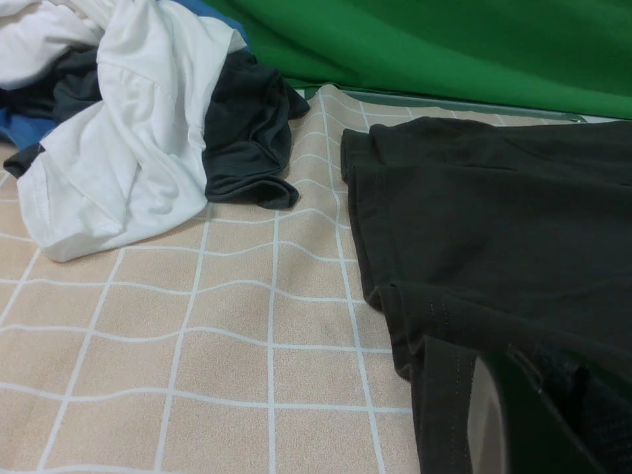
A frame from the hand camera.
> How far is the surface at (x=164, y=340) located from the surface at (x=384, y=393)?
I'd say 12.3 centimetres.
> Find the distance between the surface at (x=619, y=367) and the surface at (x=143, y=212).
I'd say 30.7 centimetres.
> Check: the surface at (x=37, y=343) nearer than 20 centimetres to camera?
no
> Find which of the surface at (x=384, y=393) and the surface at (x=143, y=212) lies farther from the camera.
The surface at (x=143, y=212) lies farther out.
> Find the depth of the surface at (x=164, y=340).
It's about 32.9 centimetres away.
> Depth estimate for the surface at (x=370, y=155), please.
Maybe 53.3 centimetres.
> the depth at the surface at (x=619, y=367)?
Its depth is about 32.2 centimetres.
